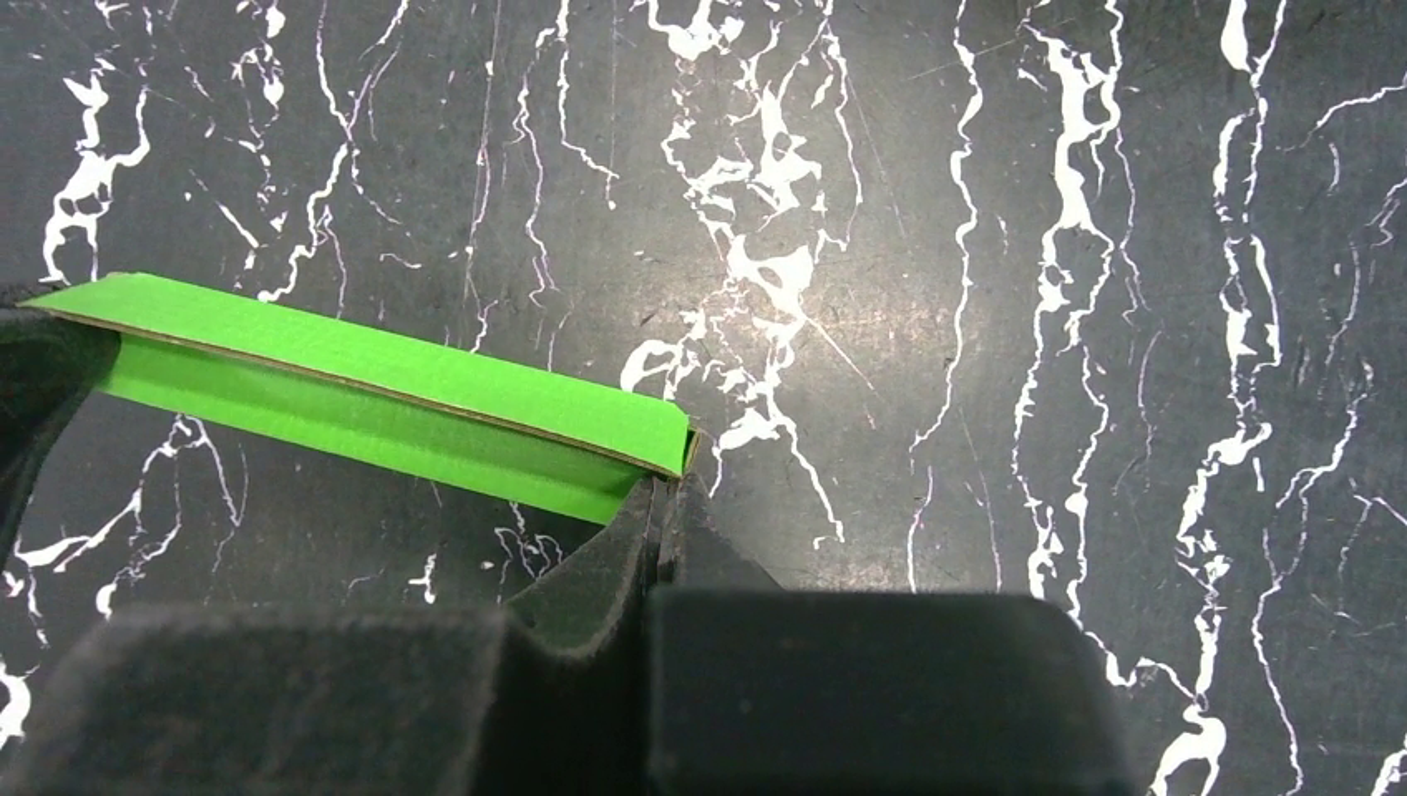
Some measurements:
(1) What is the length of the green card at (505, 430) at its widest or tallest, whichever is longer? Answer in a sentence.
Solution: I'd put the green card at (505, 430) at 11.7 cm.
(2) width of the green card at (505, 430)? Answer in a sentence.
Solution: I'd estimate 2.8 cm.
